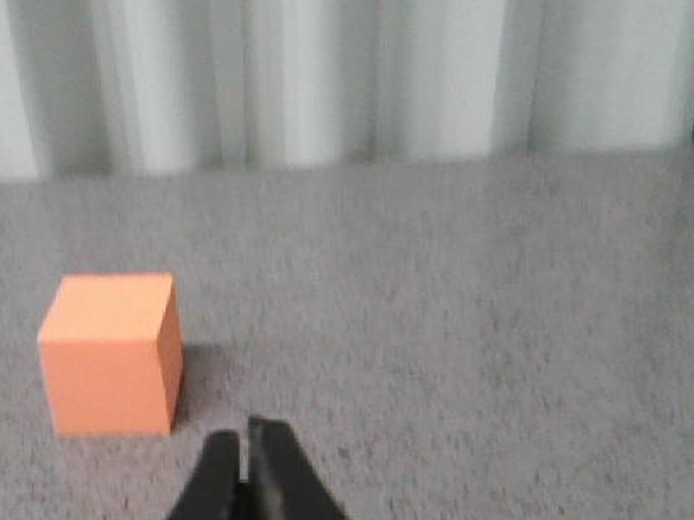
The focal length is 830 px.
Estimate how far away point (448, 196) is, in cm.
64.6
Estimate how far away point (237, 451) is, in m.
0.106
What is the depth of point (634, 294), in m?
0.511
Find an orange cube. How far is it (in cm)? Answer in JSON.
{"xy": [110, 330], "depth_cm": 41.1}
